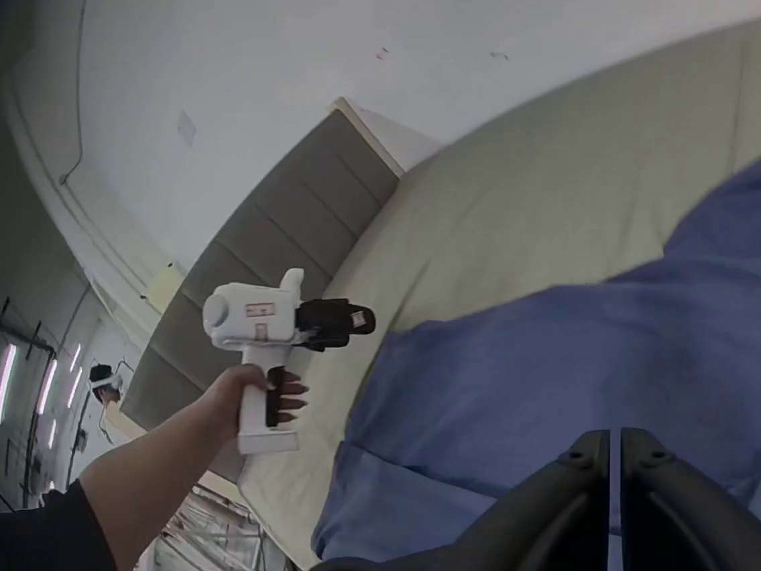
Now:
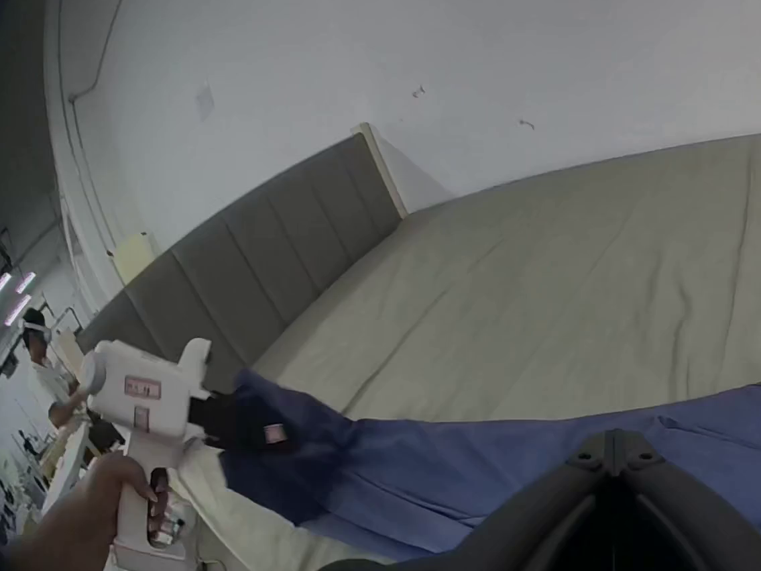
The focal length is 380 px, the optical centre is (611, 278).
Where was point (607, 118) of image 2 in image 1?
[583, 30]
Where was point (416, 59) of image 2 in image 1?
[371, 21]
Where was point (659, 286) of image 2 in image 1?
[639, 224]
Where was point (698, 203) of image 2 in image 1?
[686, 112]
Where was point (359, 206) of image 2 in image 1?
[352, 181]
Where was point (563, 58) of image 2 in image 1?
out of view
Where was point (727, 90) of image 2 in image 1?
out of view
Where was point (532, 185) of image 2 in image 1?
[516, 118]
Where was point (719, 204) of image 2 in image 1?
[709, 110]
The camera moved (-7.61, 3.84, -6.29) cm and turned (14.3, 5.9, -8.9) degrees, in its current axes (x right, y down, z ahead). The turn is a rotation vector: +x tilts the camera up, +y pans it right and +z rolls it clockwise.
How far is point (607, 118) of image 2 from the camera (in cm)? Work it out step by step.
Same point in image 1: (583, 30)
Lens distortion: too large to triangulate
Estimated depth ≈ 106.7 cm
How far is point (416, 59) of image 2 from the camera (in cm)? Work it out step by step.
Same point in image 1: (371, 21)
Lens distortion: too large to triangulate
Estimated depth ≈ 100.2 cm
